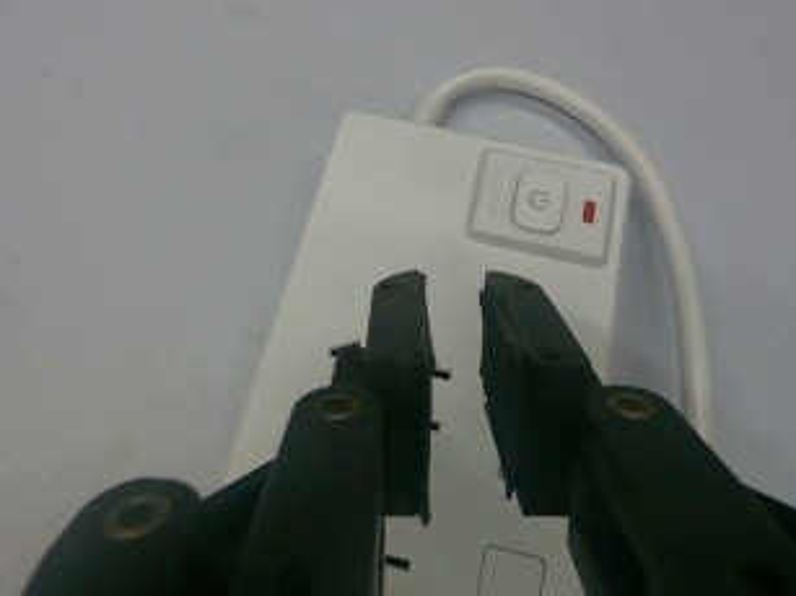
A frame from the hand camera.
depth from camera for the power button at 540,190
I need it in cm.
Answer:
15.1
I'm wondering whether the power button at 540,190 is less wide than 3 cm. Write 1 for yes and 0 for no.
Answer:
1
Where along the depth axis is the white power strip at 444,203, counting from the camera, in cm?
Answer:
15.3
